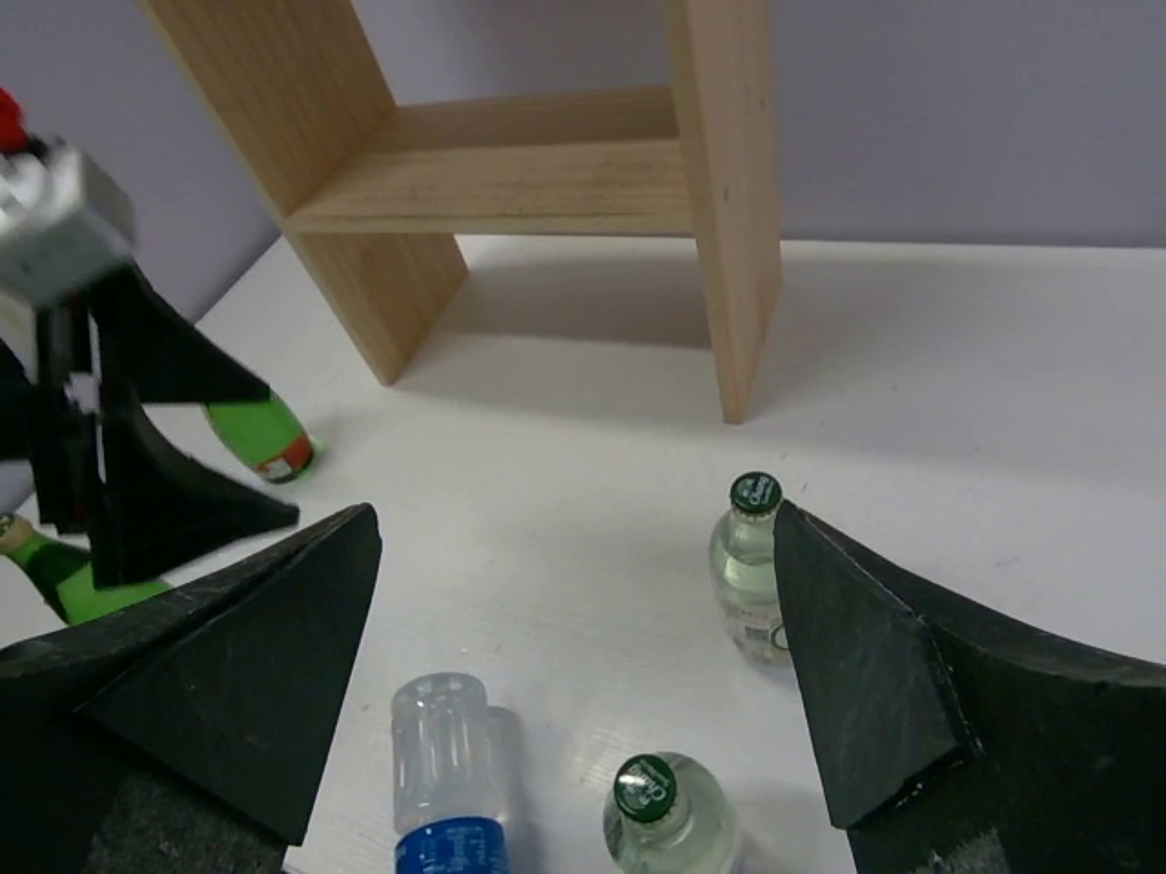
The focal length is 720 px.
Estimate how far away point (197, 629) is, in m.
0.085
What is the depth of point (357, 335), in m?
0.729
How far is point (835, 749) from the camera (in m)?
0.108
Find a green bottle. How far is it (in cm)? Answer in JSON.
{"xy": [265, 436], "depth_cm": 67.9}
